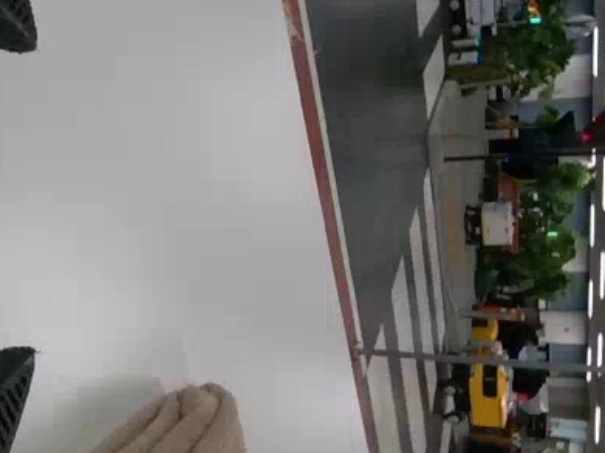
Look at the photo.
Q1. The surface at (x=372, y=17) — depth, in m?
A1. 4.43

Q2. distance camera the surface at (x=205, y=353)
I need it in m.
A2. 0.42

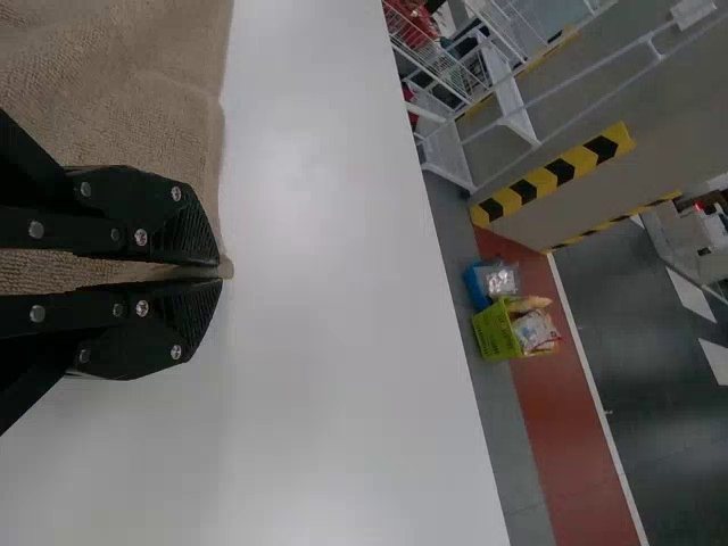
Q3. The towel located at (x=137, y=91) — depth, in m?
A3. 0.26

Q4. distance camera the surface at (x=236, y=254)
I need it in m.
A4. 0.27

